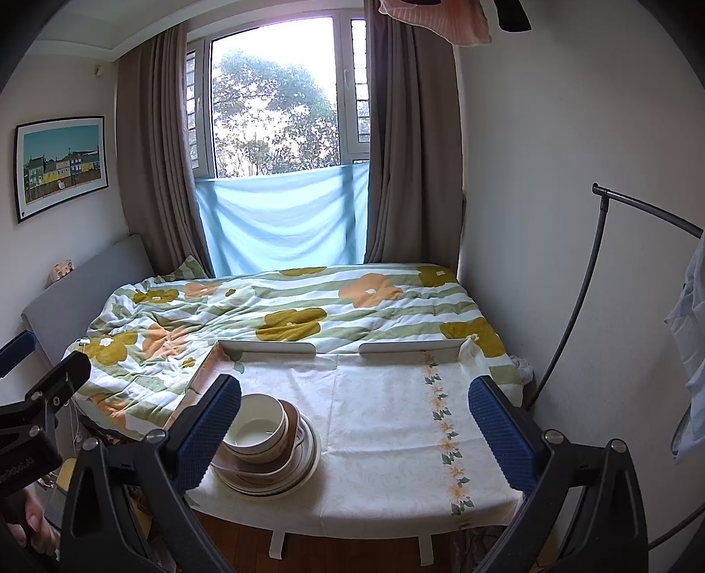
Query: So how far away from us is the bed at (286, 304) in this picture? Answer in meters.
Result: 1.247 meters from the camera.
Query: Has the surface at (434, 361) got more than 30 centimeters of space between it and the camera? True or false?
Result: true
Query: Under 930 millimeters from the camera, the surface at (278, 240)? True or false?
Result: false
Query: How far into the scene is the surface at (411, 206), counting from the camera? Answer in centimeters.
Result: It's about 153.9 centimeters away.
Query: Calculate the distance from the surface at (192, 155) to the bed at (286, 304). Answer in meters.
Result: Approximately 1.290 meters.
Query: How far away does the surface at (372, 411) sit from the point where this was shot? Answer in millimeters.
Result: About 481 millimeters from the camera.
